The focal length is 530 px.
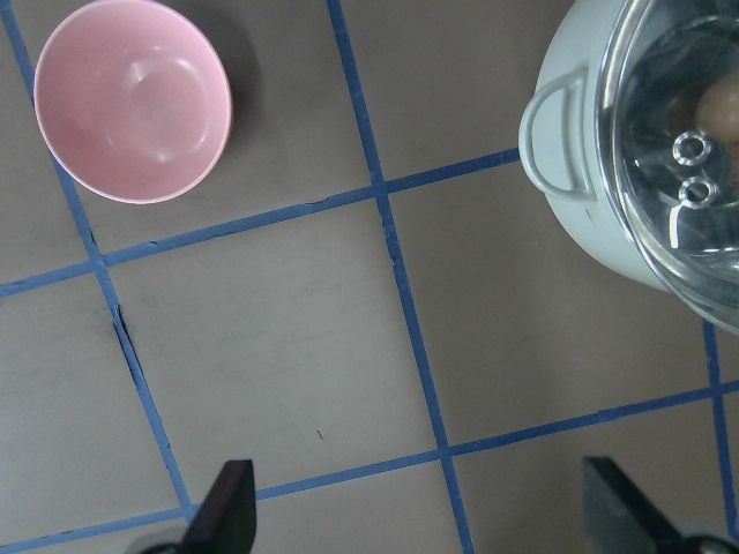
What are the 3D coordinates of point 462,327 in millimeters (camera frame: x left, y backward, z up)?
(-73, -447, -43)

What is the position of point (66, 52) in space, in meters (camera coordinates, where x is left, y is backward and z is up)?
(0.210, -0.363, 0.153)

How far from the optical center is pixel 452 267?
43.6 centimetres

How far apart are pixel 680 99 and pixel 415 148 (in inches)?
7.43

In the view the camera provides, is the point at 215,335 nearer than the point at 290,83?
No

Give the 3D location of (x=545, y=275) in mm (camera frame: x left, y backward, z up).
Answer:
(-140, -437, 1)

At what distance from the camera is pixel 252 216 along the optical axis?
428 mm

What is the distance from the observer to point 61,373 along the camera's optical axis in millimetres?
458

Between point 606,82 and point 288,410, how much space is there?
34.7 centimetres

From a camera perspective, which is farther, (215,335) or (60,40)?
(215,335)

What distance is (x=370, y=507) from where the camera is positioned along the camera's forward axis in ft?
1.587

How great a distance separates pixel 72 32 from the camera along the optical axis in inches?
13.99

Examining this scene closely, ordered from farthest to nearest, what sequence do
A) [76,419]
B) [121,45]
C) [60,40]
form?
1. [76,419]
2. [121,45]
3. [60,40]

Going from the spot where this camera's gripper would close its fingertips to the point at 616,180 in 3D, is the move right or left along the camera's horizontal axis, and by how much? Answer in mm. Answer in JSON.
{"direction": "right", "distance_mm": 118}

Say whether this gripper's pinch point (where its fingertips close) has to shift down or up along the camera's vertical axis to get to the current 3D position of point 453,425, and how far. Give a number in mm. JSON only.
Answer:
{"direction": "down", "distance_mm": 72}

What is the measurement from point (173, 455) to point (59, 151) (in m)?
0.270

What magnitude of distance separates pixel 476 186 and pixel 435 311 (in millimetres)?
107

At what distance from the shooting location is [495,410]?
46.3 cm

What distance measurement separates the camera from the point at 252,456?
47.4 cm

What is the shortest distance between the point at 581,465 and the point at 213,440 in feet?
1.084

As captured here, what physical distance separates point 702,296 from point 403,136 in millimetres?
232

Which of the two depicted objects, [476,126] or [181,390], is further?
[181,390]

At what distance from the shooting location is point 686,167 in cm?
37.4

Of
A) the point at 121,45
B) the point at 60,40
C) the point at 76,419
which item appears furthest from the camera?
the point at 76,419

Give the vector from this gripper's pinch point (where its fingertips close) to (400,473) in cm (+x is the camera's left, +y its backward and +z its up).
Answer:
(-1.1, -31.6, -11.8)

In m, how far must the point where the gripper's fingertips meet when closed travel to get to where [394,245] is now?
0.285

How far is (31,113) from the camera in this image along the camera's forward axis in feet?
1.352
